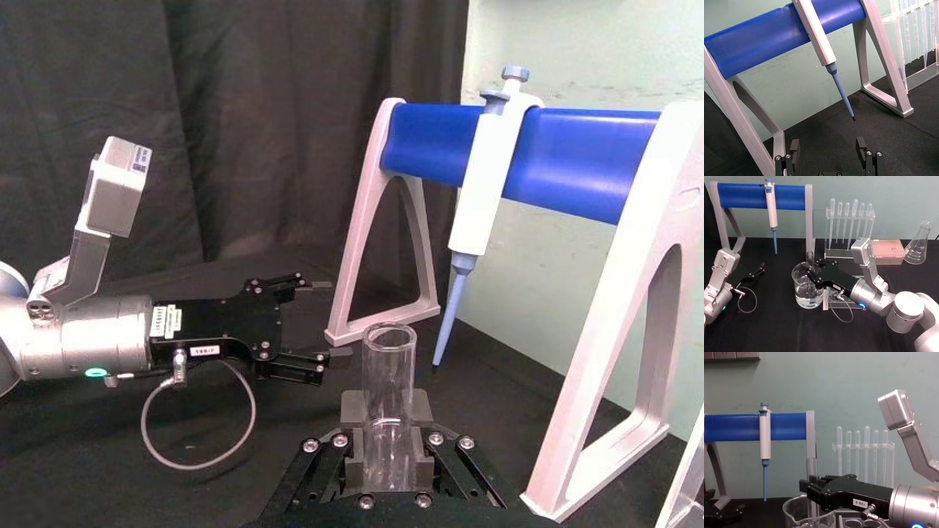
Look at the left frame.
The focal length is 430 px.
the point at column 271, row 189 vs the point at column 202, row 104, which is further away -> The point at column 271, row 189
What is the distance between the camera and the dark curtain located at column 276, row 110? -> Approximately 28.9 inches
What distance separates the point at column 112, row 35 from the camera? -> Approximately 22.7 inches
Compute the depth of the point at column 654, row 329 in camera coordinates. -> Approximately 12.8 inches
